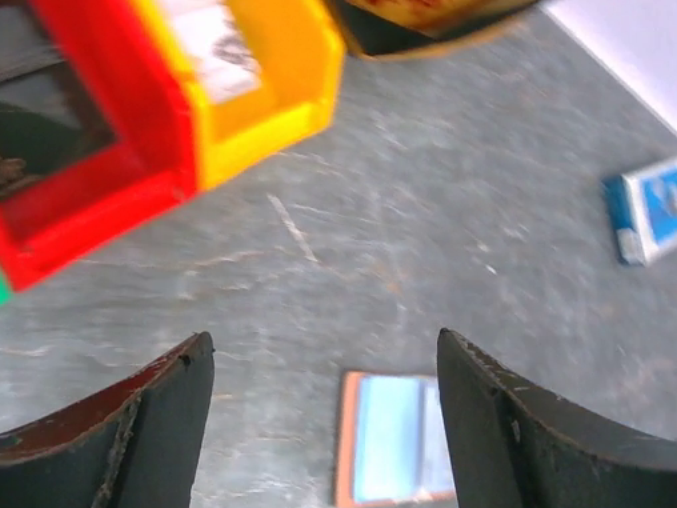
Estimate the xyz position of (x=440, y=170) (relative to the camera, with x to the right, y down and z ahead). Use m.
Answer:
(0.098, -0.081, 0.509)

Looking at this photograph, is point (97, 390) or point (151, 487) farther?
point (97, 390)

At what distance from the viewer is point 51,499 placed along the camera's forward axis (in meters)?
0.059

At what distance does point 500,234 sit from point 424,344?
16.1cm

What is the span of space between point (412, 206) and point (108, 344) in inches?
11.17

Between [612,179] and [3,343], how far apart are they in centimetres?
71.0

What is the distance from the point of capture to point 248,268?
376mm

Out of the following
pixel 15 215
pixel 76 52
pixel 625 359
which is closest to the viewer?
pixel 15 215

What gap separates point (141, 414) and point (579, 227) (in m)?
0.644

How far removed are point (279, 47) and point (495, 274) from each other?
30.8 cm

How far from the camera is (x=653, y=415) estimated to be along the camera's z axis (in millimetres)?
694

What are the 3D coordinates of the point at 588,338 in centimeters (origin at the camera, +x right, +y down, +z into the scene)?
(29.9, 10.1, 62.3)

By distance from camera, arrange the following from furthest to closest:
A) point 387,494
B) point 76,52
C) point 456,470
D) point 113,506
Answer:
point 387,494 → point 76,52 → point 456,470 → point 113,506

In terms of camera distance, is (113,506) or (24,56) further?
(24,56)

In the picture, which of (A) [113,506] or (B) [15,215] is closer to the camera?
(A) [113,506]

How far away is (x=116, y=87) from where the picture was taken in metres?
0.311

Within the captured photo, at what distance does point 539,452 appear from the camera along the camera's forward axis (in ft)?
0.246

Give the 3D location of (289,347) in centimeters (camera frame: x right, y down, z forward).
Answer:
(-3.6, 7.0, 38.8)

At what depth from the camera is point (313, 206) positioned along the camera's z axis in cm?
41.7

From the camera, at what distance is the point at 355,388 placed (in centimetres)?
40.7

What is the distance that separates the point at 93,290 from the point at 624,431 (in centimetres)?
30.5

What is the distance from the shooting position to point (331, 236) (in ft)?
1.386

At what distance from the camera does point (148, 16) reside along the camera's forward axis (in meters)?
0.274
